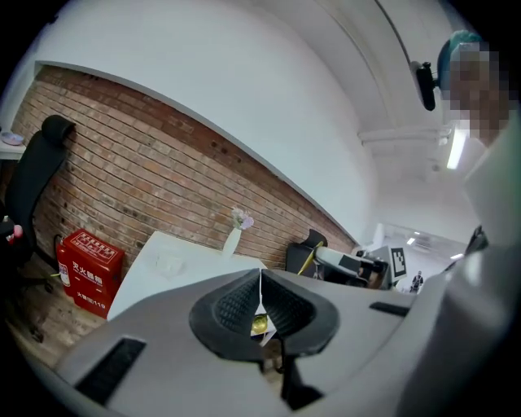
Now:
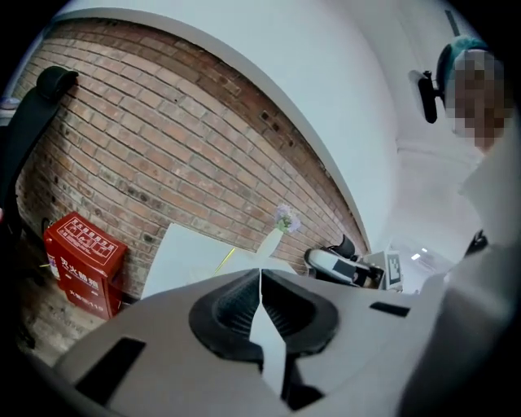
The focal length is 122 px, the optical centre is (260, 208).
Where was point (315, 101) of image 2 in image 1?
[248, 125]
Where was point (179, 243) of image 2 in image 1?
[160, 243]
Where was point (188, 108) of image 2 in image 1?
[158, 149]
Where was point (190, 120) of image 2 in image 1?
[160, 157]
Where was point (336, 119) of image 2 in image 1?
[272, 133]
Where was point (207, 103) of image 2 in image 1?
[171, 143]
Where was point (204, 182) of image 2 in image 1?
[175, 198]
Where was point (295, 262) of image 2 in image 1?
[268, 259]
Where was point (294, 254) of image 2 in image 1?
[265, 252]
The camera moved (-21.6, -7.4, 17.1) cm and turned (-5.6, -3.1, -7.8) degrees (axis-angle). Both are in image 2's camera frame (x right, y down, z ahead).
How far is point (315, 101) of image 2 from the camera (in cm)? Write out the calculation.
Same point in image 1: (248, 125)
Lens distortion: too large to triangulate
Depth by eye ≈ 42.7 cm
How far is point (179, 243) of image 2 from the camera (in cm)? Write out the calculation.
Same point in image 1: (160, 243)
Lens distortion: too large to triangulate
Depth by eye ≈ 40.6 cm
